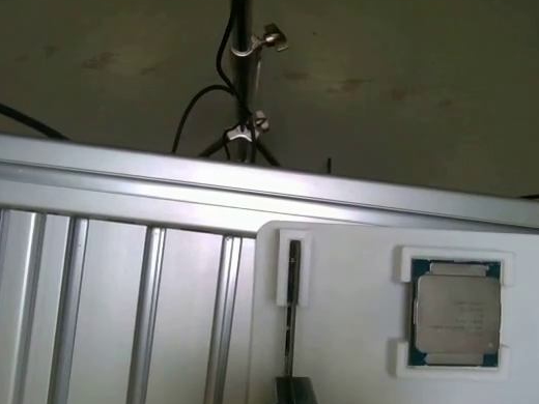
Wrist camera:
The true width of the processor chip is 4.3 cm.
